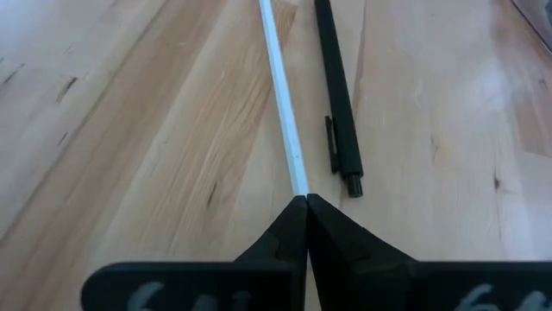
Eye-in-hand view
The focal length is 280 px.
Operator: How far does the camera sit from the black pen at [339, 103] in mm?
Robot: approximately 143 mm
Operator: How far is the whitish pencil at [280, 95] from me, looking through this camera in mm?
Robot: approximately 145 mm
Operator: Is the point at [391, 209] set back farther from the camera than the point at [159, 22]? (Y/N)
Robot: N
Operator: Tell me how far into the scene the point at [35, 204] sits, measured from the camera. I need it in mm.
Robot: approximately 108 mm
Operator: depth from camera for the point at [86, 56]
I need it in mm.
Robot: approximately 144 mm
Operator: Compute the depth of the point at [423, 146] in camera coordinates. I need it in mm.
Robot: approximately 142 mm
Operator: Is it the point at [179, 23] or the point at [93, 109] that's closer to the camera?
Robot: the point at [93, 109]
